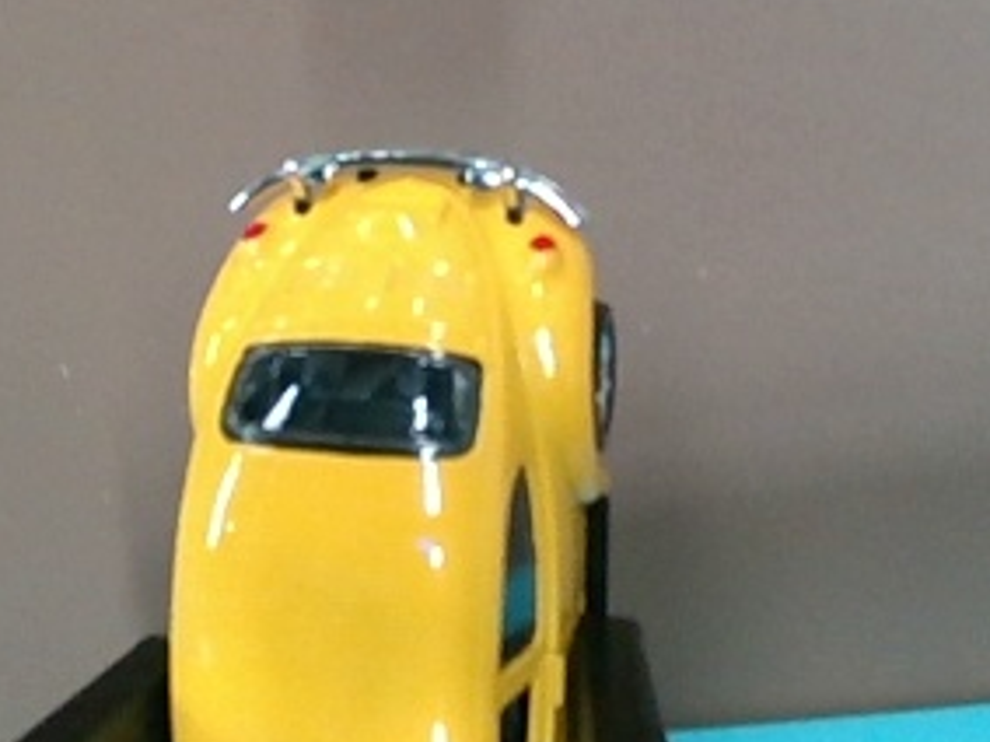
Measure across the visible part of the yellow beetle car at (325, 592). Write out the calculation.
True span ≈ 4.9 cm
Edges: (172, 587), (595, 603)
Span in pixels = sqrt((595 - 172)^2 + (603 - 587)^2) = 423 px
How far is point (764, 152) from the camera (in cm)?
32.3
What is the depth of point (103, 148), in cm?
36.4
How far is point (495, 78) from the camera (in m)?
0.34
